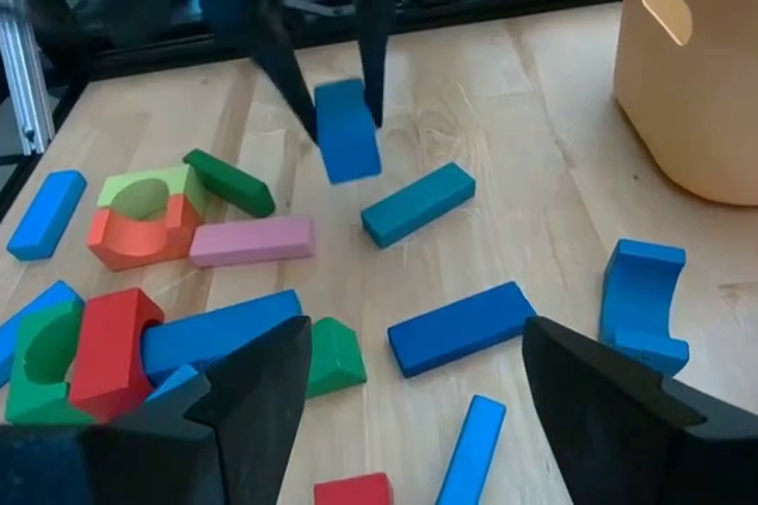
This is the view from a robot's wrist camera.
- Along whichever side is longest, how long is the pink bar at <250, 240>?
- 7.7 cm.
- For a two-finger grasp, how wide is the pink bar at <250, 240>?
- 2.7 cm.
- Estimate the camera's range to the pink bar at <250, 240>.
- 27.9 cm.
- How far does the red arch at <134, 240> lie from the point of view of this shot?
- 29.4 cm.
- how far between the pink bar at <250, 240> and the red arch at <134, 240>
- 8.1 cm.
